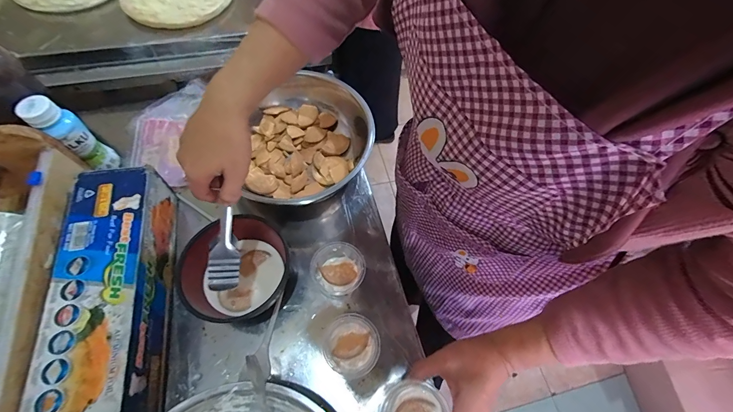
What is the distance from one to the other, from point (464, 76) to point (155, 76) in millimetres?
674

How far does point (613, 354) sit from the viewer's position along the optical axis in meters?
0.291

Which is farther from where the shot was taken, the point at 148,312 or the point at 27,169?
the point at 27,169

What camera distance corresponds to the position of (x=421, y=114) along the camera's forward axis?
0.238 meters

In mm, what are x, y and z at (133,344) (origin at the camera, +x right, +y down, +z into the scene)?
(-263, 157, 374)

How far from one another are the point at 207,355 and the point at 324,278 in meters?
0.186

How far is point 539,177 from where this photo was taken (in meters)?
0.182

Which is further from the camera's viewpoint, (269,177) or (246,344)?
(269,177)

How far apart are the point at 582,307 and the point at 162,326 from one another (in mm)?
496

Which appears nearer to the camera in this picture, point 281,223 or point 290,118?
point 281,223

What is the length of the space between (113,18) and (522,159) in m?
0.898

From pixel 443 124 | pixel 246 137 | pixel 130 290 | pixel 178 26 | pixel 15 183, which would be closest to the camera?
pixel 443 124

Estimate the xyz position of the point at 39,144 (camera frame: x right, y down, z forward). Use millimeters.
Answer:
(-448, -84, 454)

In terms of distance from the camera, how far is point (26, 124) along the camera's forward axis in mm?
446

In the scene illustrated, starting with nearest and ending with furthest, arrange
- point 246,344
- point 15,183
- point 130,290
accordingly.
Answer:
point 130,290 < point 246,344 < point 15,183

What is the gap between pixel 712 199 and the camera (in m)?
0.149

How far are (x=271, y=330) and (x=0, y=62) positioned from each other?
20.85 inches

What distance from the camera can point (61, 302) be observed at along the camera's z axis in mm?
379

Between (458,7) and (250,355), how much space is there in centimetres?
45.5

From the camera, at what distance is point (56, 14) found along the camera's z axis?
0.664 metres

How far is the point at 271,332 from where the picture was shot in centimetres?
45.7

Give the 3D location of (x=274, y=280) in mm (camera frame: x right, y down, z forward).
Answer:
(-134, 109, 478)

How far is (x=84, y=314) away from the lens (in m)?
0.373
